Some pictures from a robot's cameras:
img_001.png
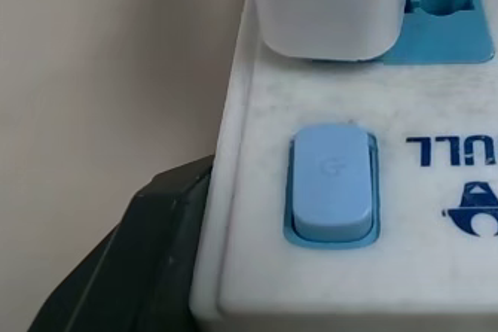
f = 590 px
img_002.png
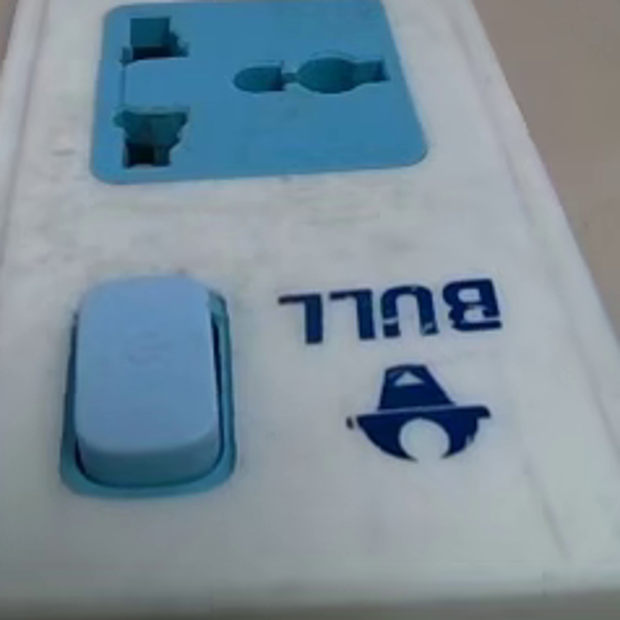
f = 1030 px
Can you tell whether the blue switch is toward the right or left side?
Left
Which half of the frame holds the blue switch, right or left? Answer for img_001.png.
Right
